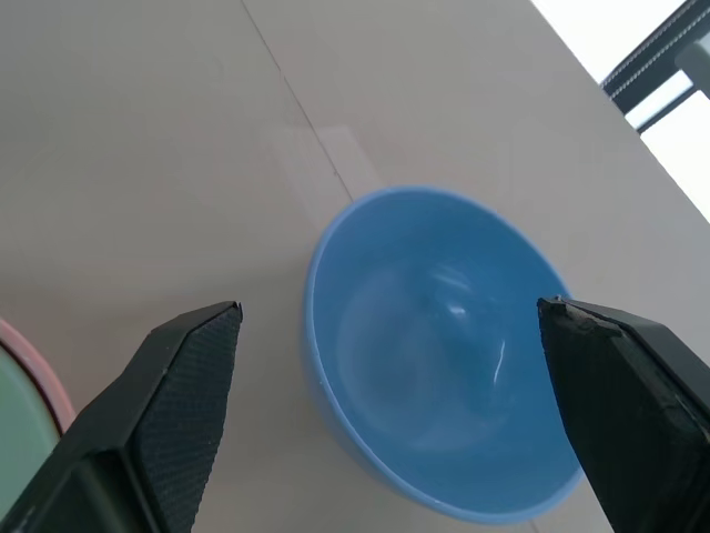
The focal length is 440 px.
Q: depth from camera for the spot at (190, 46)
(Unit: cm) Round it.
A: 27
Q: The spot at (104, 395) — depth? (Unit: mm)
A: 63
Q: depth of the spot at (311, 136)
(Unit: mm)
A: 276
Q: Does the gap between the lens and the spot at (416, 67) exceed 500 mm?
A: No.
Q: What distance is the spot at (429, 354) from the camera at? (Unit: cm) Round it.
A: 22
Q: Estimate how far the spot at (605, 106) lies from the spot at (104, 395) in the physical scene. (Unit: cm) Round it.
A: 59
